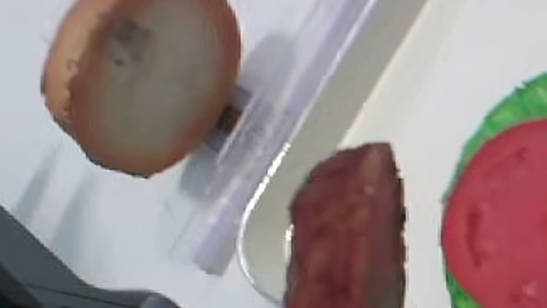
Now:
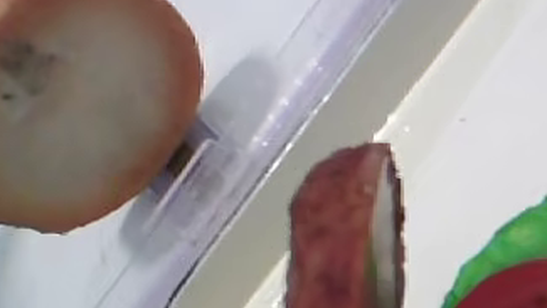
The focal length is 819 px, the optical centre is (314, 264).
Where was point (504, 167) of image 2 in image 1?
[479, 86]
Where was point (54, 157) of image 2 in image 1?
[145, 112]
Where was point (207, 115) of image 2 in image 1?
[243, 82]
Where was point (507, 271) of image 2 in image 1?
[496, 139]
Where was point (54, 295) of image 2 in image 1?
[126, 241]
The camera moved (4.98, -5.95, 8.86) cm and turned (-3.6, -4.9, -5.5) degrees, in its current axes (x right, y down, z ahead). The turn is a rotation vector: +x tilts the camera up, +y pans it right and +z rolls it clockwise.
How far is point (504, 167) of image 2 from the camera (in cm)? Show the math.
Same point in image 1: (479, 86)
Lens distortion: small
Without the rotation = (479, 86) rotated by (3.6, 4.9, 5.5) degrees = (576, 48)
Disparity in y = 48 - 167 = -119 px
Pixels from centre = 48 - 264 = -216 px
Depth = (focal length * move down - pixels from centre * move ahead) / disparity = (819 * (-5.95) - (-216) * 8.86) / (-119) = (-4873.05 - (-1913.76)) / (-119) = -2959.29 / (-119) = 24.9 cm
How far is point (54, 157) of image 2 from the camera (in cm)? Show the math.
Same point in image 1: (145, 112)
Lens distortion: small
Without the rotation = (145, 112) rotated by (3.6, 4.9, 5.5) degrees = (233, 48)
Disparity in x = 233 - 54 = 179 px
Pixels from centre = 233 - 314 = -81 px
Depth = (focal length * move right - pixels from centre * move ahead) / disparity = (819 * 4.98 - (-81) * 8.86) / 179 = (4078.62 - (-717.66)) / 179 = 4796.28 / 179 = 26.8 cm
